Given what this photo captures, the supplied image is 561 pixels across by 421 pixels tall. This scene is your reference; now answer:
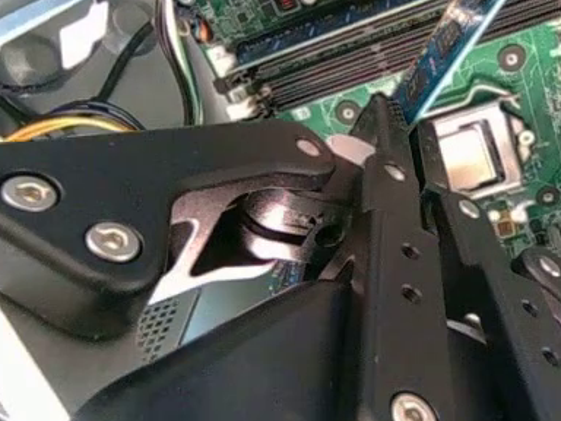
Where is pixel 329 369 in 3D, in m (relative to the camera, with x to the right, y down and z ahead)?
(0.007, 0.020, 0.076)

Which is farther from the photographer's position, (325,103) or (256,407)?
(325,103)

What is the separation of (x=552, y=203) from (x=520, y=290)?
0.197m

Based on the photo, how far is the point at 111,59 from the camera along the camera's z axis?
0.275 m

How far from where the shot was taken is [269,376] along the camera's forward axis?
0.237 feet

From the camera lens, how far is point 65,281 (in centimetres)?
7.3

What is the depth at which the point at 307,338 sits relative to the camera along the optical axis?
0.261ft

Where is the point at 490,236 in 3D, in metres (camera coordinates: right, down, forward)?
(0.043, 0.005, 0.116)

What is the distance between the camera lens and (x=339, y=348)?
0.080m

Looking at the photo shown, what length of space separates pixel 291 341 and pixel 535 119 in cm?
21.1

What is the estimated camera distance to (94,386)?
0.073m

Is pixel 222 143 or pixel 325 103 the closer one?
pixel 222 143

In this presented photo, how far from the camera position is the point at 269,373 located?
2.86 inches

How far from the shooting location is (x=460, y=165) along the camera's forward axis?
0.260 m

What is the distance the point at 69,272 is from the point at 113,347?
0.041ft

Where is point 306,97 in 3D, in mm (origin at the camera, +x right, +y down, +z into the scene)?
(12, -50, 254)

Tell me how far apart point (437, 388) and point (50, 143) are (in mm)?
63

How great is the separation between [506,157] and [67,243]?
0.224 metres

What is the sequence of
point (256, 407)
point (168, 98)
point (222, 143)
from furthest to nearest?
point (168, 98) → point (222, 143) → point (256, 407)

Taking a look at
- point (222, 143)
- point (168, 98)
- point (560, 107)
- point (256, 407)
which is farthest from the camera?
point (168, 98)

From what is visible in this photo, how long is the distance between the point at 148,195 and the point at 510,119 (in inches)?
7.98

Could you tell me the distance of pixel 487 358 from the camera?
87 millimetres

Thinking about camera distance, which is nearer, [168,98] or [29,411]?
[29,411]
